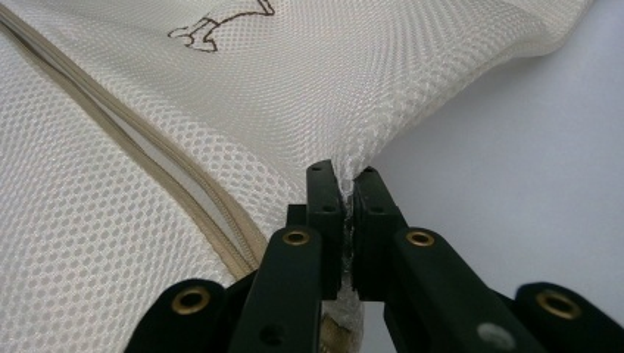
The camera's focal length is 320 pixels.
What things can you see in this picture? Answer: A white mesh bag with a beige zipper and brown stitched outline, black gripper fingers, and a plain pale surface.
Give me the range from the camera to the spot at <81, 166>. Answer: Approximately 140 mm
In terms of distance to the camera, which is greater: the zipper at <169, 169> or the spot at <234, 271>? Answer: The zipper at <169, 169>
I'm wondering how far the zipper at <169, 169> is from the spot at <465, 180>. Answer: Approximately 152 mm
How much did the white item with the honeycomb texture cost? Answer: I can't tell its price from the photo.
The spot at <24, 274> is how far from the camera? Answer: Approximately 112 mm
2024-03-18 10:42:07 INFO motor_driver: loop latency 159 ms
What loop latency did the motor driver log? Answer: The motor driver logged a loop latency of 159 ms.
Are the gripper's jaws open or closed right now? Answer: They look closed, pinching a fold of white mesh fabric between them.
